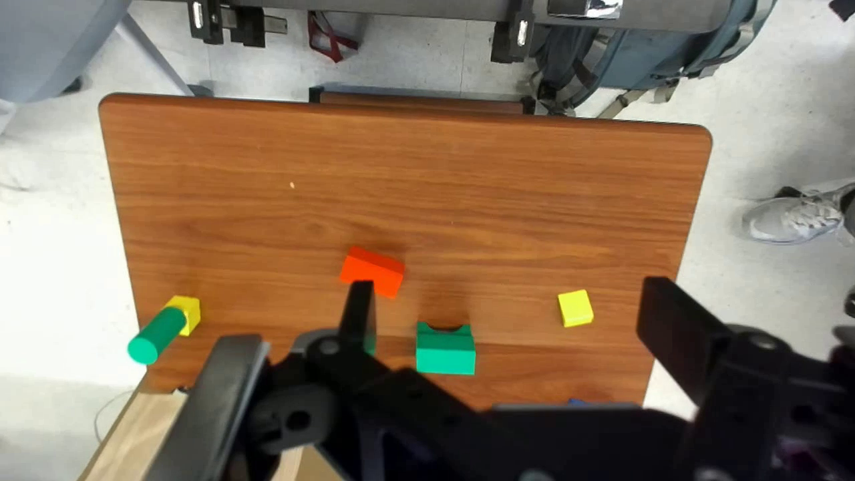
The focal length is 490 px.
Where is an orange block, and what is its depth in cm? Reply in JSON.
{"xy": [372, 270], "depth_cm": 50.1}
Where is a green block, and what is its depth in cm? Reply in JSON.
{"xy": [445, 357], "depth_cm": 49.4}
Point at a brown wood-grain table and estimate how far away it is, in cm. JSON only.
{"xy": [481, 168], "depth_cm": 48.1}
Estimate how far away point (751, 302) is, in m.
1.313
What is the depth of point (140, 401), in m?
0.583
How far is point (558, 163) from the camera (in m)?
0.474
